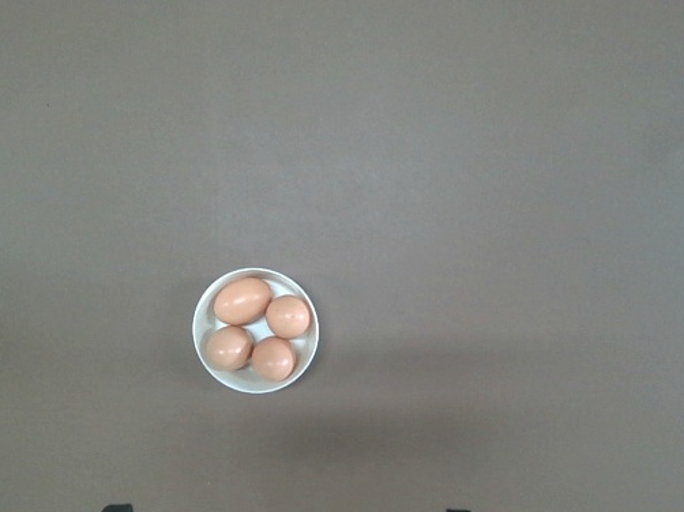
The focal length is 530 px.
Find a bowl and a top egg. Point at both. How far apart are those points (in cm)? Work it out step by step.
Bowl: pixel (241, 380), depth ~ 51.2 cm
Top egg: pixel (241, 300), depth ~ 50.2 cm
Offset across the image ~ 7.7 cm
Depth offset = 51.2 - 50.2 = 1.0 cm
Distance = sqrt(offset across the image**2 + depth offset**2) = sqrt(7.7**2 + 1.0**2) = 7.8 cm
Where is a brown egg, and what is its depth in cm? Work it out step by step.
Position in the image: (288, 313)
Opposite edges: (266, 317), (309, 317)
Apparent size = 309 - 266 = 43 px
Physical size ~ 4.2 cm
Depth = focal length * physical size / apparent size = 530 * 4.2 / 43 = 51.8 cm
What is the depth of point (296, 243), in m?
0.53
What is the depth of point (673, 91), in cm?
50.8
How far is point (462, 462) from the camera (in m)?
0.56
